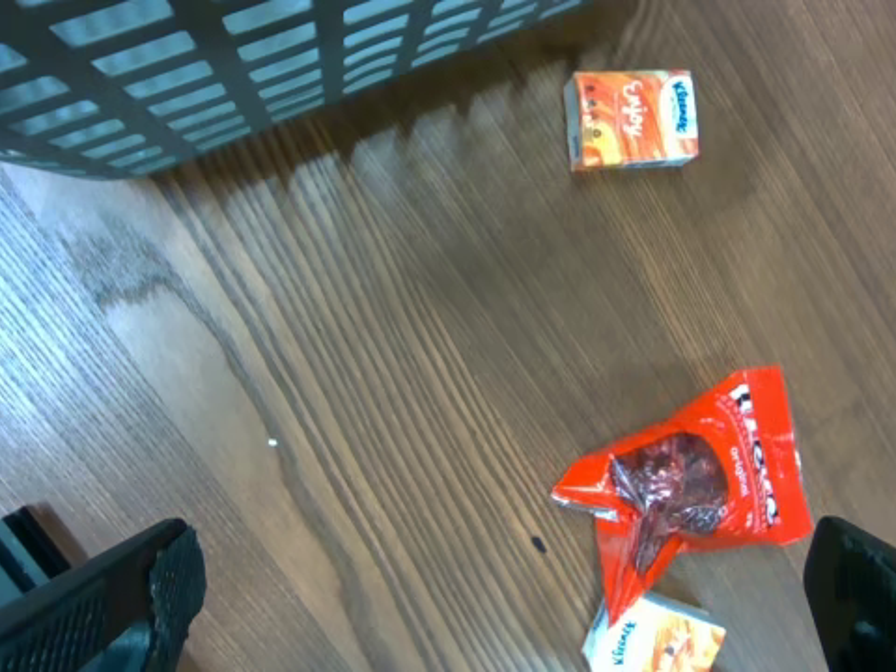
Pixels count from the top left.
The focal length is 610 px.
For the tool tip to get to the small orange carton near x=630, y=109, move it 7 cm to the right, 4 cm up and 30 cm forward.
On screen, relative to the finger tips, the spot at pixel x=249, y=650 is lower.
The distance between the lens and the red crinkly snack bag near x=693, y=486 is 34 cm.
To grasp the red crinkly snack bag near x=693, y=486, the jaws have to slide right.
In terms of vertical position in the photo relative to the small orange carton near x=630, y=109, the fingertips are further down.
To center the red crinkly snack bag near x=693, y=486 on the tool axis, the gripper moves 11 cm to the right and 15 cm down.
